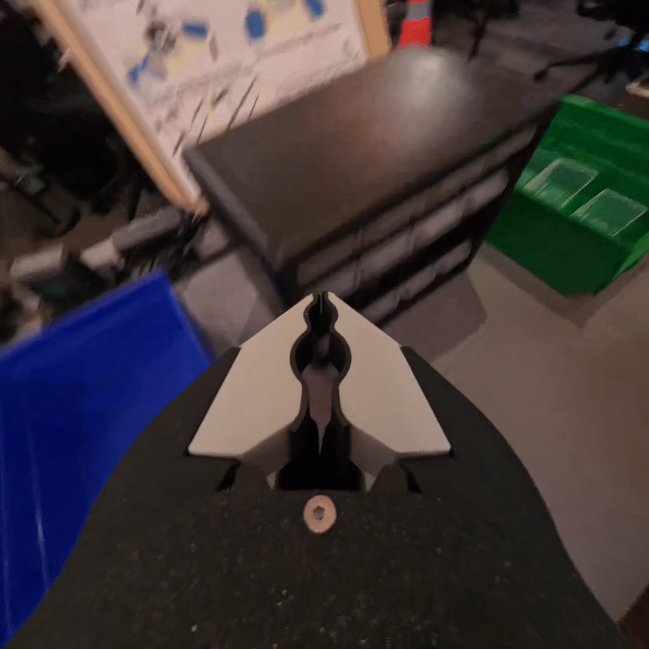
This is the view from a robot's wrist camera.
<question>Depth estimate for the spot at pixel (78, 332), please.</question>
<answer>about 0.301 m</answer>
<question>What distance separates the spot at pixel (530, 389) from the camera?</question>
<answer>about 0.308 m</answer>
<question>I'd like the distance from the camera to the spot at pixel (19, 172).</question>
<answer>about 1.763 m</answer>
